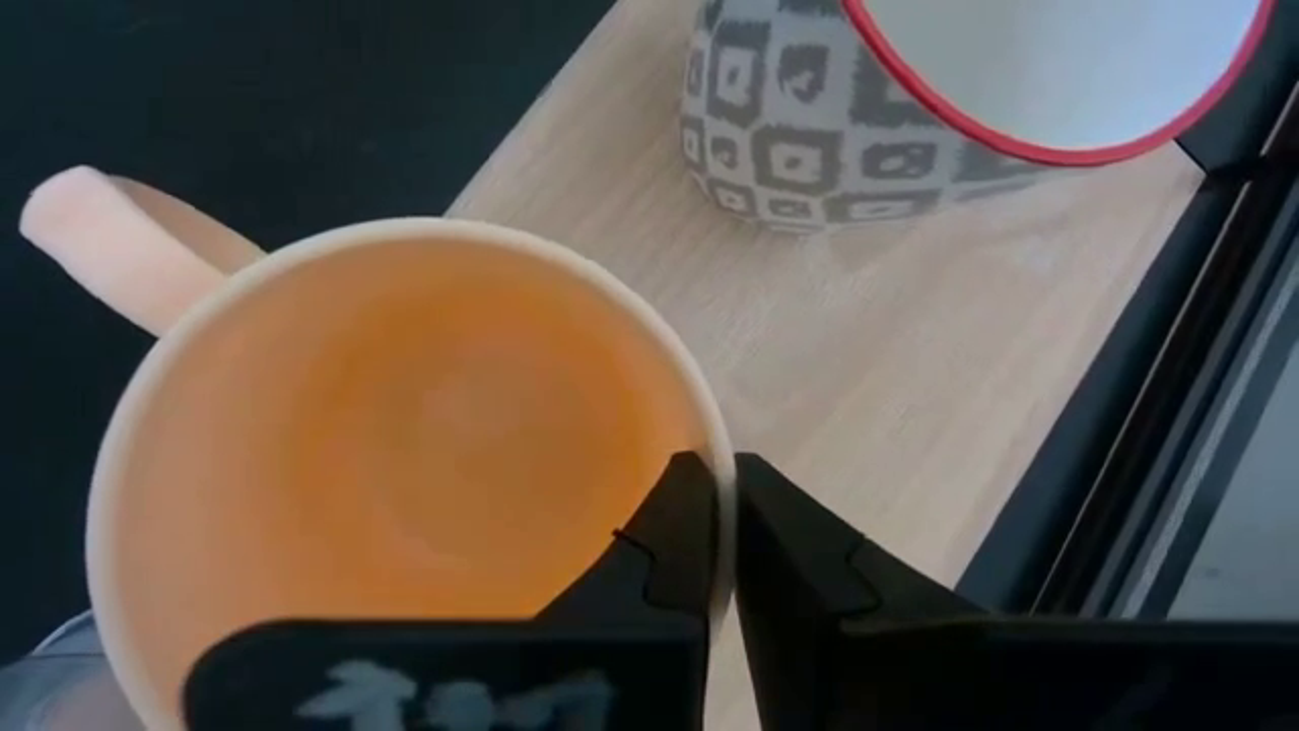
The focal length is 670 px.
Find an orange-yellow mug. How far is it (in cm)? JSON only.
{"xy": [417, 399], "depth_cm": 13.1}
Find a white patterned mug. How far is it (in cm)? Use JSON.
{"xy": [877, 110], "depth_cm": 9.6}
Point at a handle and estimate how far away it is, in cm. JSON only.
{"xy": [147, 252], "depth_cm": 10.2}
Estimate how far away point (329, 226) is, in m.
0.16
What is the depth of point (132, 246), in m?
0.10
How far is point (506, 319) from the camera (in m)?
0.12
